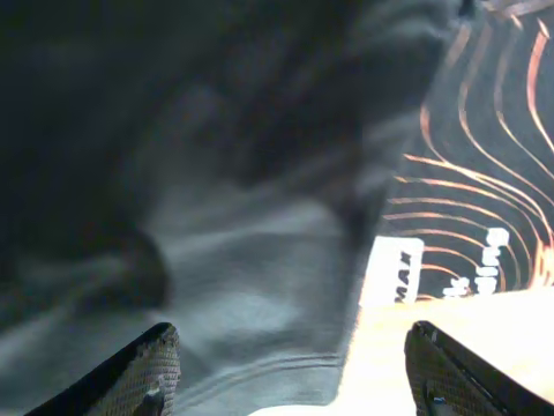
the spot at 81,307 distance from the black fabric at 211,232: 4.2 cm.
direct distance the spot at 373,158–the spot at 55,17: 9.2 cm.
